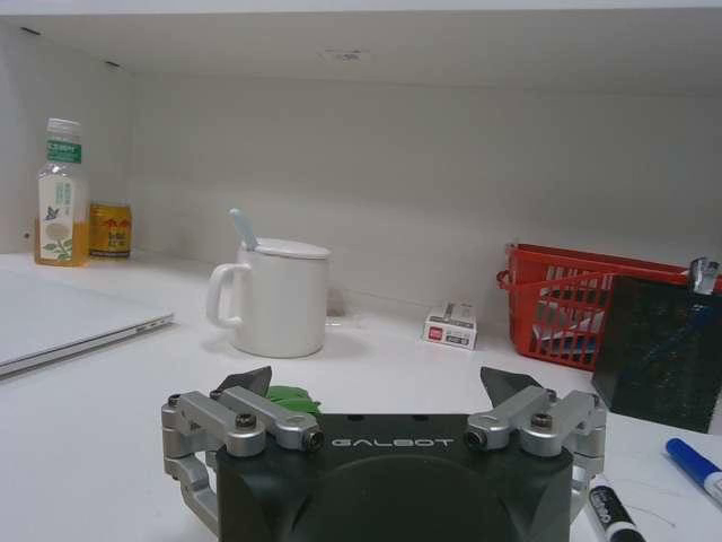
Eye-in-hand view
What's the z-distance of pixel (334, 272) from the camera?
roughly 72.9 centimetres

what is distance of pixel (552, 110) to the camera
roughly 59.8 centimetres

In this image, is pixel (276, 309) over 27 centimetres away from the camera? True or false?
true

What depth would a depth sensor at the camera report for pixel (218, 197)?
roughly 78.7 centimetres

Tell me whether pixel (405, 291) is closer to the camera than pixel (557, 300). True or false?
false

